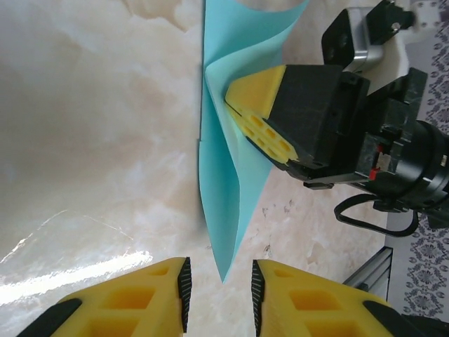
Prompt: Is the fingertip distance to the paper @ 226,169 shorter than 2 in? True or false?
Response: false

